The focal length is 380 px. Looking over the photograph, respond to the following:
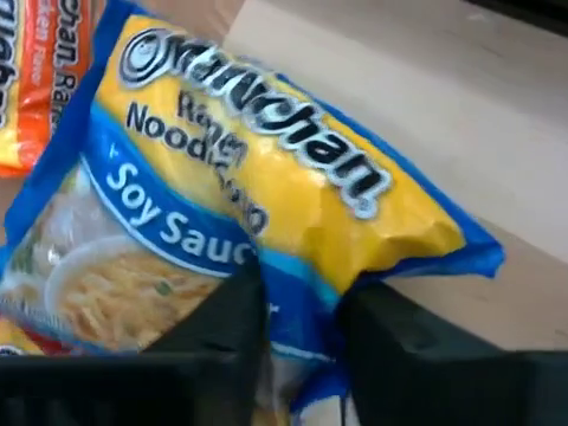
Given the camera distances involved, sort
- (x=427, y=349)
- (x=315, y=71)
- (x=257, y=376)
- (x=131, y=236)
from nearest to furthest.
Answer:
(x=427, y=349) < (x=257, y=376) < (x=131, y=236) < (x=315, y=71)

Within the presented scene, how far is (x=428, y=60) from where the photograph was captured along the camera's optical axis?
117 mm

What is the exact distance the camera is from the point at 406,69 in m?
0.12

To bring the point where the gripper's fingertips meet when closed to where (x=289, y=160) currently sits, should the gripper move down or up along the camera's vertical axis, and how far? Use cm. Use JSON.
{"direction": "up", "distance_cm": 3.0}

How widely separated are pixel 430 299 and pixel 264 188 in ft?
0.21

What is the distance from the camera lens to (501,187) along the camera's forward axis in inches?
4.34

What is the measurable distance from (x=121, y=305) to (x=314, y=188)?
6.7cm

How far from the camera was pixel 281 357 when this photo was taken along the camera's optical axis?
0.286ft

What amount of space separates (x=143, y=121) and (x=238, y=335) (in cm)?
7.1

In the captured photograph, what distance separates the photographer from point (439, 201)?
0.284 feet

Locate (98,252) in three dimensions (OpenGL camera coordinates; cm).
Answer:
(-5.5, -1.2, -11.1)

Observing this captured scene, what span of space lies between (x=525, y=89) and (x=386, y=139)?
0.04 meters

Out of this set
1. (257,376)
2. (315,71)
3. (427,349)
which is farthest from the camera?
(315,71)

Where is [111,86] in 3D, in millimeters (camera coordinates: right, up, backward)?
(-51, 38, -112)

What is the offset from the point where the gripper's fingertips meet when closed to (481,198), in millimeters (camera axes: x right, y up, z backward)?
(50, 22, -2)

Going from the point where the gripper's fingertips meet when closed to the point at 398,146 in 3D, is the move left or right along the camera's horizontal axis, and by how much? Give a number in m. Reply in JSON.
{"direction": "right", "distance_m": 0.029}

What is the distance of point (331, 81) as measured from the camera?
0.13m

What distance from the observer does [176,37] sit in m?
0.11

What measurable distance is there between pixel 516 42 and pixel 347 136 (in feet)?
0.20

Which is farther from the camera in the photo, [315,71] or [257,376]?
[315,71]

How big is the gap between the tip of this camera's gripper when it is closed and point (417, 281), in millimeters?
35

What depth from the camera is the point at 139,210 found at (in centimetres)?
10.7

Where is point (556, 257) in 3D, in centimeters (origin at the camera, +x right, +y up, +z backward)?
(7.3, -1.2, -10.5)

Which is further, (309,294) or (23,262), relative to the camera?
(23,262)

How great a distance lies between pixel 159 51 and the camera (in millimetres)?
109

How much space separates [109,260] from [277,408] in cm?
6.2
